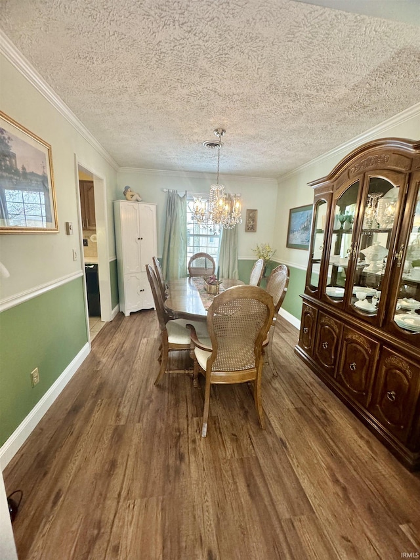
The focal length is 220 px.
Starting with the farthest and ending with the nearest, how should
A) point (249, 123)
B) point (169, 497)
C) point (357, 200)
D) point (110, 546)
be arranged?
point (249, 123), point (357, 200), point (169, 497), point (110, 546)

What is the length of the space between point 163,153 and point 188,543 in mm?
3772

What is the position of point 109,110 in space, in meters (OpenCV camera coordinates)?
(-0.93, -1.56, 2.05)

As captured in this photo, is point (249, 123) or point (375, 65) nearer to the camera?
point (375, 65)

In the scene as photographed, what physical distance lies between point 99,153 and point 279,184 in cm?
318

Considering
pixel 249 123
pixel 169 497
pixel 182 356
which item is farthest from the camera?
pixel 182 356

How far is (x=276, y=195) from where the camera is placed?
447 centimetres

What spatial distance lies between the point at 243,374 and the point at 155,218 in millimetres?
3117

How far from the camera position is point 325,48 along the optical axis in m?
1.30

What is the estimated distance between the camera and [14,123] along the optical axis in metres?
1.36

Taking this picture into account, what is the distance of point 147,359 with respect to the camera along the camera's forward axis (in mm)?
2559

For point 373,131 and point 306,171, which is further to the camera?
point 306,171

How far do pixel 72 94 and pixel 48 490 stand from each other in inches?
108

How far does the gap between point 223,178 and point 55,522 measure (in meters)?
4.56

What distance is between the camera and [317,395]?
6.77ft

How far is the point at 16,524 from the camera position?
108 centimetres

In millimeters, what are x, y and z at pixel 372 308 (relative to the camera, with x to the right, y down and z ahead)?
(1302, 231, 1779)

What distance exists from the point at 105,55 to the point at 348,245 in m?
2.30

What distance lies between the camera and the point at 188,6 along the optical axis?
108 centimetres

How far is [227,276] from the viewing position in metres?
4.50

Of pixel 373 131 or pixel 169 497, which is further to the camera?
pixel 373 131

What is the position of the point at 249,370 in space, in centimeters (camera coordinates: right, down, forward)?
(29, 67, 165)

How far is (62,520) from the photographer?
43.6 inches
